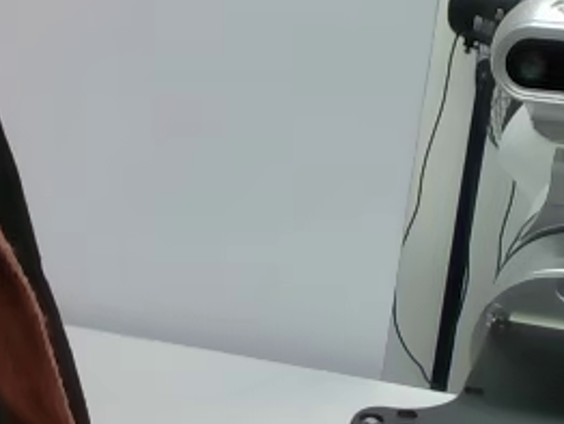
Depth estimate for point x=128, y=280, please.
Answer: 85.3 centimeters
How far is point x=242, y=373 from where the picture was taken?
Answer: 82.8 centimeters
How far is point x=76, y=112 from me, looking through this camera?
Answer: 83.6 centimeters
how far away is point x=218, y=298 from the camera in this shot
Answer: 85.5 centimeters
